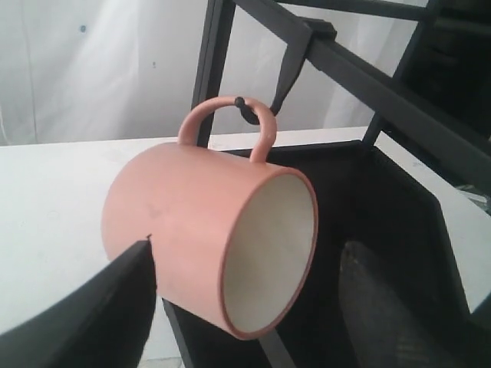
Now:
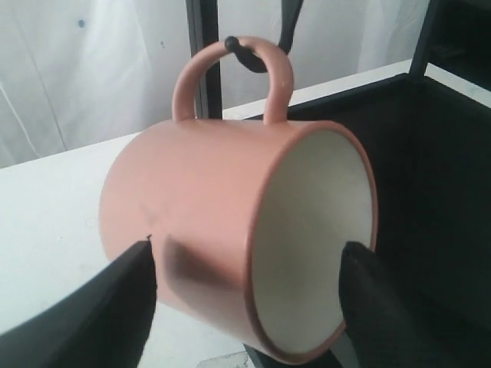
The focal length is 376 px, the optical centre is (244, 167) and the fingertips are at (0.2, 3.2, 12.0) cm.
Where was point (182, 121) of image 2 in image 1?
[185, 146]
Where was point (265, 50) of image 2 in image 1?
[260, 110]
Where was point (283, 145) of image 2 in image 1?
[261, 179]
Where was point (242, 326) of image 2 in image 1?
[211, 307]
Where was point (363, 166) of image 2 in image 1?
[312, 206]
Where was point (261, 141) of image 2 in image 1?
[246, 174]
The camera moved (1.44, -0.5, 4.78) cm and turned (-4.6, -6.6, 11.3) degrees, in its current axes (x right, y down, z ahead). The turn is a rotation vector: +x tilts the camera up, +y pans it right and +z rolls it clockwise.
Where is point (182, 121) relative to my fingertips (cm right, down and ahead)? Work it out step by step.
In image 1: (185, 146)
Lens distortion: small
Without the rotation = (185, 146) rotated by (4.6, 6.6, -11.3) degrees = (222, 124)
Shift in x = 222 − 182 = 40 px
Pixels from centre = 222 − 244 = -22 px
Depth = (focal length × move right − pixels from centre × move ahead) ÷ shift = (376 × 1.44 − (-22) × 4.78) ÷ 40 = (541.44 − (-105.16)) ÷ 40 = 646.6 ÷ 40 = 16.2 cm
Right of the camera = (x − centre x) × depth ÷ focal length = (182 − 244) × 16.2 ÷ 376 = -2.7 cm
Down from the camera = (y − centre y) × depth ÷ focal length = (121 − 167) × 16.2 ÷ 376 = -2.0 cm
From the fingertips = (right, down, depth) − fingertips = (-2.7, -2.0, 16.2) − (0.2, 3.2, 12.0) = (-2.9, -5.2, 4.2) cm
Would closing now pinch that exact spot? no
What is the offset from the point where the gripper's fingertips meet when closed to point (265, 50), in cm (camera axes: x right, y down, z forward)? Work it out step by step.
In image 1: (260, 110)
Lens distortion: small
Without the rotation = (260, 110) rotated by (4.6, 6.6, -11.3) degrees = (289, 72)
Shift in x = 289 − 265 = 24 px
Pixels from centre = 289 − 244 = 45 px
Depth = (focal length × move right − pixels from centre × move ahead) ÷ shift = (376 × 1.44 − 45 × 4.78) ÷ 24 = (541.44 − 215.1) ÷ 24 = 326.34 ÷ 24 = 13.6 cm
Right of the camera = (x − centre x) × depth ÷ focal length = (265 − 244) × 13.6 ÷ 376 = 0.8 cm
Down from the camera = (y − centre y) × depth ÷ focal length = (50 − 167) × 13.6 ÷ 376 = -4.2 cm
From the fingertips = (right, down, depth) − fingertips = (0.8, -4.2, 13.6) − (0.2, 3.2, 12.0) = (0.6, -7.4, 1.6) cm
Would closing now pinch that exact spot? no
